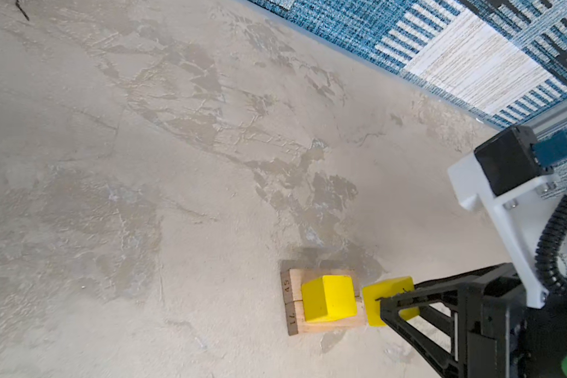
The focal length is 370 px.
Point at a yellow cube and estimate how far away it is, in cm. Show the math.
Position in the image: (328, 298)
Endpoints: (302, 302), (354, 294)
Apparent size = sqrt((354 - 302)^2 + (302 - 294)^2) = 53 px
True size ≈ 4.1 cm
Depth = focal length * true size / apparent size = 370 * 4.1 / 53 = 28.6 cm
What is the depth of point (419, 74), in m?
0.588
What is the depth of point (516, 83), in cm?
63.3
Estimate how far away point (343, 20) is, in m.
0.481
